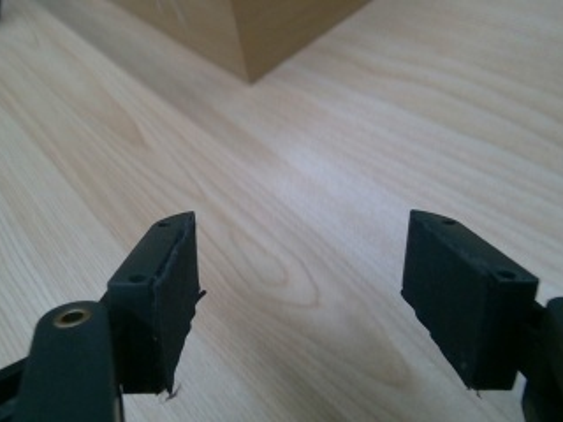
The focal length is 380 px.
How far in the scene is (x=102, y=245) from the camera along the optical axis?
15.9 centimetres

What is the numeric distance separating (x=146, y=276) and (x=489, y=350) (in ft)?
0.211

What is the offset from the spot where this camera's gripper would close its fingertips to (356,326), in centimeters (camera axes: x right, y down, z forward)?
(2.0, 3.2, 1.5)

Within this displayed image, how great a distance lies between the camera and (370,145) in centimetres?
16.9

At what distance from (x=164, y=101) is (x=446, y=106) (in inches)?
5.59

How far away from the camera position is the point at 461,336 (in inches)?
3.00

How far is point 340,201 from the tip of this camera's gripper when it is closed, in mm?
48

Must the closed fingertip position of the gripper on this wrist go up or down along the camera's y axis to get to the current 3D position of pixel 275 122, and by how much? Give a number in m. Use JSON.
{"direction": "up", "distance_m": 0.049}

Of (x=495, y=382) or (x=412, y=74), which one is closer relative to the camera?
(x=495, y=382)

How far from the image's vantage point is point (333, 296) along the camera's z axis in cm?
13.4

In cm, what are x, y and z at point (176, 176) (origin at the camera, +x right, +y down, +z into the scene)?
(-4.8, -1.6, 17.4)

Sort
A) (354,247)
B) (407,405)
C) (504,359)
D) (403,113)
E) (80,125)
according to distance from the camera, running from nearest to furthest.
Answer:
(504,359), (407,405), (354,247), (403,113), (80,125)

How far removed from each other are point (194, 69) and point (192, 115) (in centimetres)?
3.8

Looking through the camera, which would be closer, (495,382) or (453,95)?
(495,382)

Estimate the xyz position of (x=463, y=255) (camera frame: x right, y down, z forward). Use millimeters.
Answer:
(36, 9, 76)

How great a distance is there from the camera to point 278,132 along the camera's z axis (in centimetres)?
18.1

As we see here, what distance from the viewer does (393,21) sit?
0.217 metres

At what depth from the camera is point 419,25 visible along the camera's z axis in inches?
8.37

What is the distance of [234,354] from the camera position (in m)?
0.127

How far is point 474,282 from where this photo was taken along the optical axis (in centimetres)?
7.3

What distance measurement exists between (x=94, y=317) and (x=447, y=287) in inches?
2.69

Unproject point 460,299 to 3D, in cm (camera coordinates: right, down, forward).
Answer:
(3.5, 1.8, 7.7)

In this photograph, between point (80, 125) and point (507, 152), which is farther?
point (80, 125)

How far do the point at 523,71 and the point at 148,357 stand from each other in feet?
0.662

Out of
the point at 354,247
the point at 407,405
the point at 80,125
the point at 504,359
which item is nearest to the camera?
the point at 504,359

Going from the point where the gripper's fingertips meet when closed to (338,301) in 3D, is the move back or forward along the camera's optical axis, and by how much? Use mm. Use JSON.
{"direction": "forward", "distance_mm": 20}

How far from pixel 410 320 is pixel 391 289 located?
12 mm
